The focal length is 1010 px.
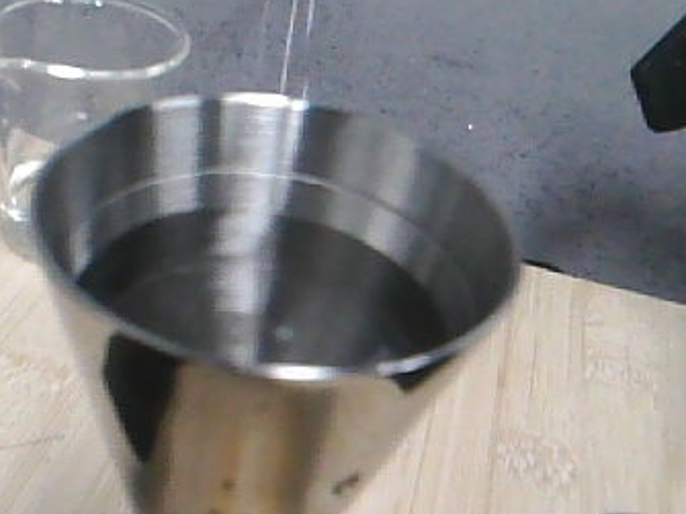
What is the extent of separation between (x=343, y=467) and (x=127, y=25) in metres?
0.19

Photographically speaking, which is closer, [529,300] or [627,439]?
[627,439]

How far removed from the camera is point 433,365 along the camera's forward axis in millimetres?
93

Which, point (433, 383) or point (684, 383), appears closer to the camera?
point (433, 383)

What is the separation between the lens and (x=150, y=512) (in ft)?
0.35

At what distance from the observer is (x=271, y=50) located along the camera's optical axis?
0.44 metres

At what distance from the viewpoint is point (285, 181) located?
0.12 meters

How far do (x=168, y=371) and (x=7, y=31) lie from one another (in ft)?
0.58

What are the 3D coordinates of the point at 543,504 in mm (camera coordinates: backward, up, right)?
(-229, -56, 45)

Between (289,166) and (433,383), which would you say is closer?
(433,383)

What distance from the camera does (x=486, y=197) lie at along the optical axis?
109 mm

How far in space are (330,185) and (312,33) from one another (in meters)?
0.36

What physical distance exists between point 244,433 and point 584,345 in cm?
20.8

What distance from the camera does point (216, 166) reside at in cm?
11.9

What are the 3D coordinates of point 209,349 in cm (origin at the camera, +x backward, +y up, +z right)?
(-11.8, -1.1, -1.6)

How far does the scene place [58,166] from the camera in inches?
4.05

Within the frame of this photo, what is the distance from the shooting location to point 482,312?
0.10 meters
